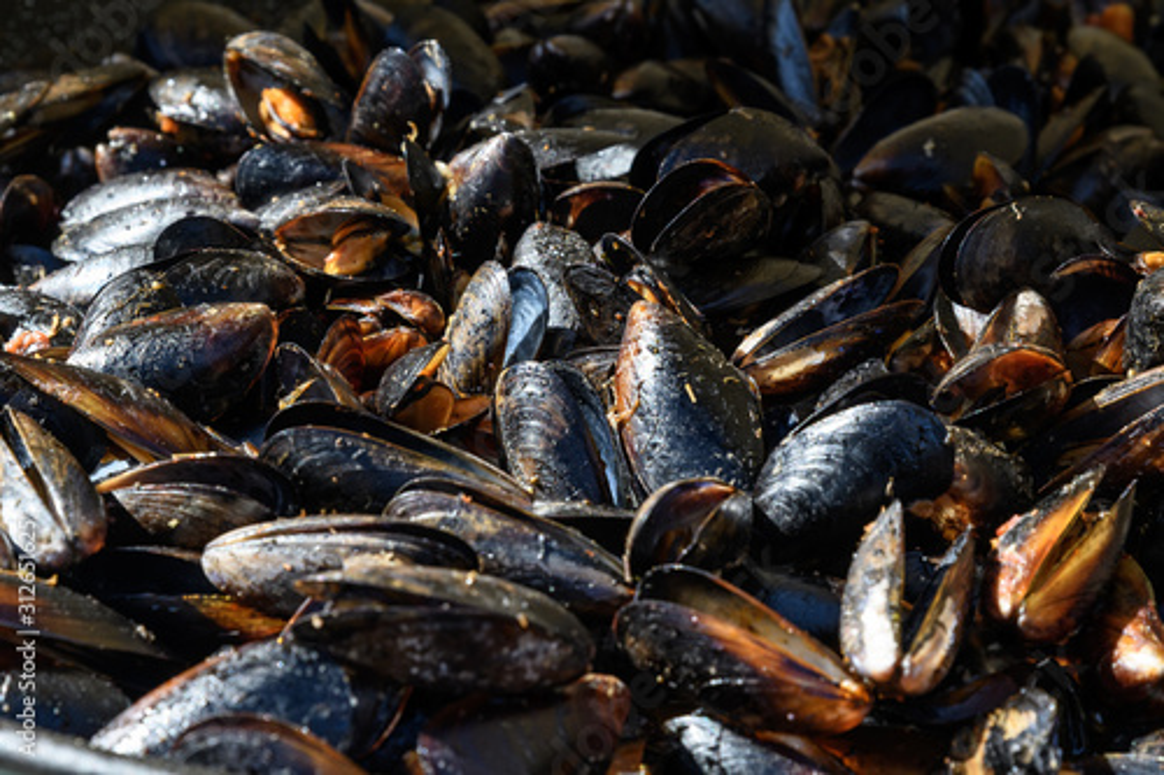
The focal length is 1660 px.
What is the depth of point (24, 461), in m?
0.367
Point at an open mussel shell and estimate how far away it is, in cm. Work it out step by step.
Position in the image: (261, 694)
Endpoints: (94, 736), (401, 690)
Size in pixels = √((401 - 94)² + (736 - 690)²) = 310 px
Real size ≈ 6.1 cm
Distance from the camera = focal length · real size / size in pixels = 1660 · 6.1 / 310 = 32.7 cm
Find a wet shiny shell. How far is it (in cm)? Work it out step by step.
Position in the image: (445, 627)
Endpoints: (299, 587), (592, 652)
Size in pixels = √((592 - 299)² + (652 - 587)²) = 300 px
Real size ≈ 5.8 cm
Distance from the camera = focal length · real size / size in pixels = 1660 · 5.8 / 300 = 32.1 cm
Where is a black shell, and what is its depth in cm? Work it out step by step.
Position in the image: (848, 473)
Endpoints: (757, 522), (944, 427)
Size in pixels = √((944 - 757)² + (522 - 427)²) = 210 px
Real size ≈ 4.8 cm
Distance from the camera = focal length · real size / size in pixels = 1660 · 4.8 / 210 = 37.9 cm
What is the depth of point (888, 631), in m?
0.330
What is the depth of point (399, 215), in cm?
47.8
